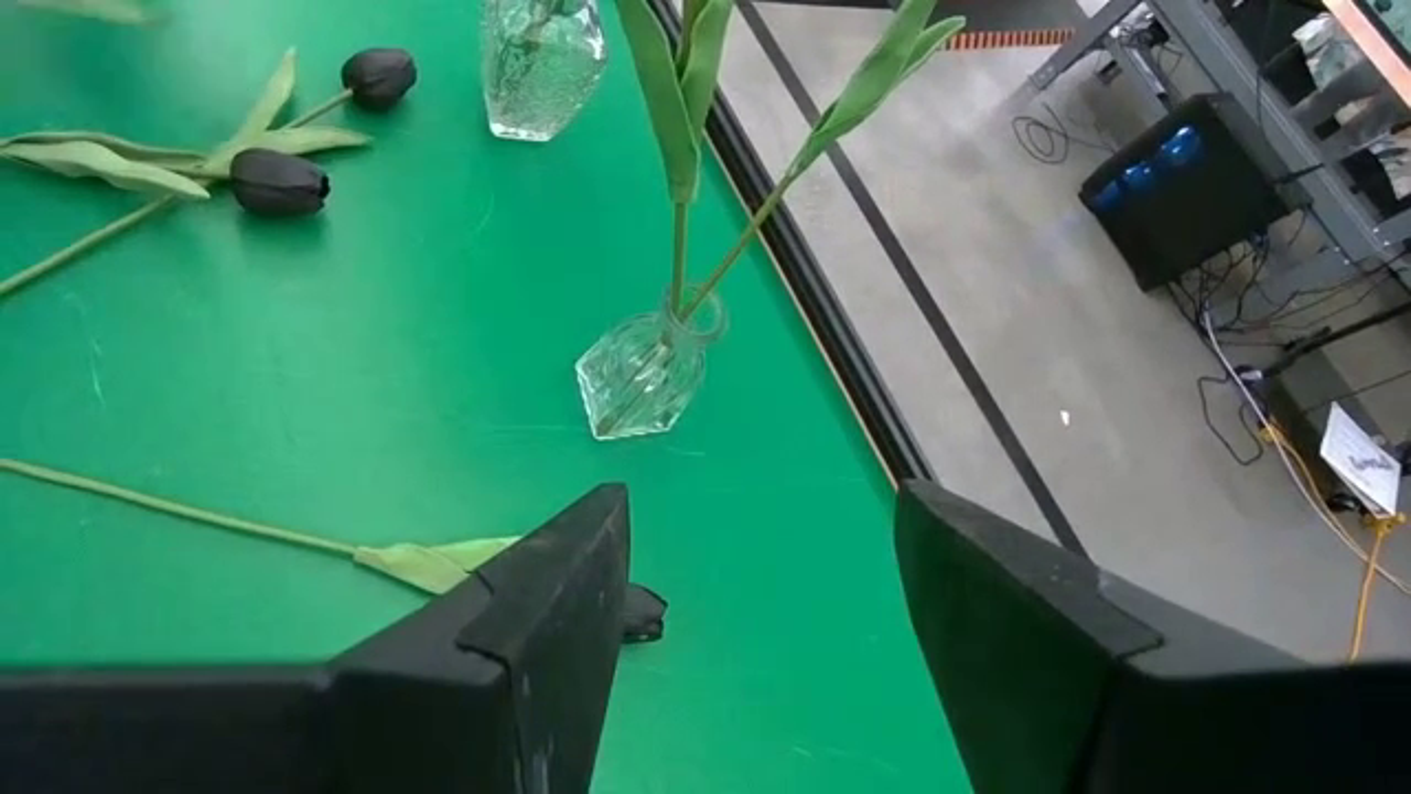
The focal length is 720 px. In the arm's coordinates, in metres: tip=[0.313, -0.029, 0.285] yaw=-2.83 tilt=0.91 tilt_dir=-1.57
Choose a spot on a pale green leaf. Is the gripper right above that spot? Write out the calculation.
Pale green leaf: at (76, 157)
Where the gripper would land: (499, 693)
Offset right in the picture ≈ -0.247 m
Offset up in the picture ≈ 0.234 m
Picture right, in the arm's axes = (cos(yaw), sin(yaw)) = (cos(-2.83), sin(-2.83)) = (-0.952, -0.307)
Picture up, in the arm's axes = (-sin(yaw), cos(yaw)) = (0.307, -0.952)
Move = offset right × picture right + offset up × picture up = -0.247 × (-0.952, -0.307) + 0.234 × (0.307, -0.952) = (0.307, -0.147) m
New position = tip + move = (0.313, -0.029) + (0.307, -0.147) = (0.620, -0.176) m
Length of the move = √(0.307² + (-0.147)²) = 0.340 m
Lined up (within 0.02 m)? 0.340 ≥ 0.02, so no
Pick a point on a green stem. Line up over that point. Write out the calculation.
Green stem: at (100, 234)
Where the gripper would land: (499, 693)
Offset right in the picture ≈ -0.230 m
Offset up in the picture ≈ 0.202 m
Picture right, in the arm's axes = (cos(yaw), sin(yaw)) = (cos(-2.83), sin(-2.83)) = (-0.952, -0.307)
Picture up, in the arm's axes = (-sin(yaw), cos(yaw)) = (0.307, -0.952)
Move = offset right × picture right + offset up × picture up = -0.230 × (-0.952, -0.307) + 0.202 × (0.307, -0.952) = (0.281, -0.122) m
New position = tip + move = (0.313, -0.029) + (0.281, -0.122) = (0.594, -0.151) m
Length of the move = √(0.281² + (-0.122)²) = 0.306 m
Lined up already (within 0.02 m)? 0.306 ≥ 0.02, so no
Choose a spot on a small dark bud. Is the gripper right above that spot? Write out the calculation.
Small dark bud: at (276, 179)
Where the gripper would land: (499, 693)
Offset right in the picture ≈ -0.159 m
Offset up in the picture ≈ 0.247 m
Picture right, in the arm's axes = (cos(yaw), sin(yaw)) = (cos(-2.83), sin(-2.83)) = (-0.952, -0.307)
Picture up, in the arm's axes = (-sin(yaw), cos(yaw)) = (0.307, -0.952)
Move = offset right × picture right + offset up × picture up = -0.159 × (-0.952, -0.307) + 0.247 × (0.307, -0.952) = (0.227, -0.186) m
New position = tip + move = (0.313, -0.029) + (0.227, -0.186) = (0.540, -0.215) m
Length of the move = √(0.227² + (-0.186)²) = 0.293 m
Lined up (within 0.02 m)? 0.293 ≥ 0.02, so no
